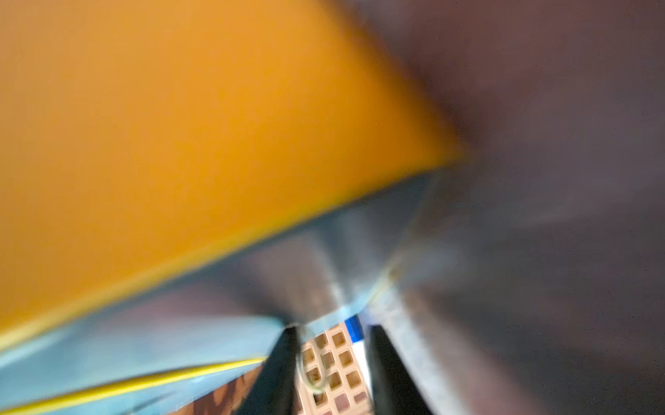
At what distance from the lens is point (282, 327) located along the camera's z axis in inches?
3.85

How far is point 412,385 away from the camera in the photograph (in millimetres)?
70

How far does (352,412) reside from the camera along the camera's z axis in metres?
0.295

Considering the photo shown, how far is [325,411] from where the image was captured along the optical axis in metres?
0.297

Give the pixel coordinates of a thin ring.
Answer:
(312, 374)

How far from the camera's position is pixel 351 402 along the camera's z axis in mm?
299

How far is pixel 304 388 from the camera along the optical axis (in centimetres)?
31.1

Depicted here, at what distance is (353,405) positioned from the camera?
29.8 centimetres

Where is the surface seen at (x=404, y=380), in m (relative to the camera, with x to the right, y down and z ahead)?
(0.019, 0.043, 0.071)

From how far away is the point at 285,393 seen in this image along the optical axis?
0.078 m

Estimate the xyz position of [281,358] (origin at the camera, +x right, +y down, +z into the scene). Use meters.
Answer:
(-0.015, 0.041, 0.078)
